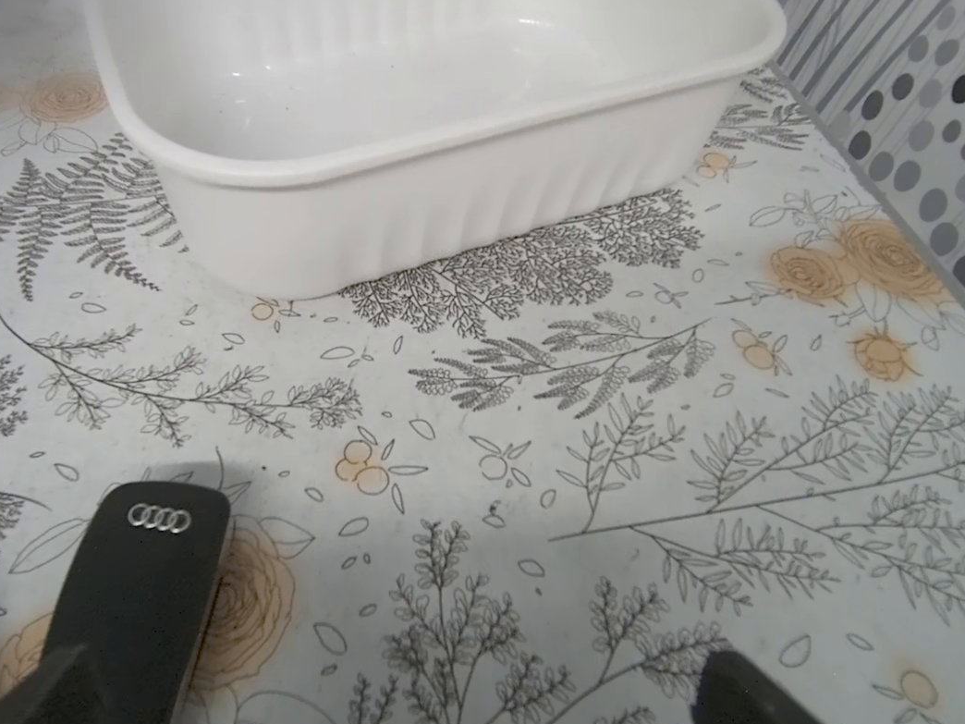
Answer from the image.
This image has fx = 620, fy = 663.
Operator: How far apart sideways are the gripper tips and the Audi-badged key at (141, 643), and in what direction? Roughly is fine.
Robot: left: 2 inches
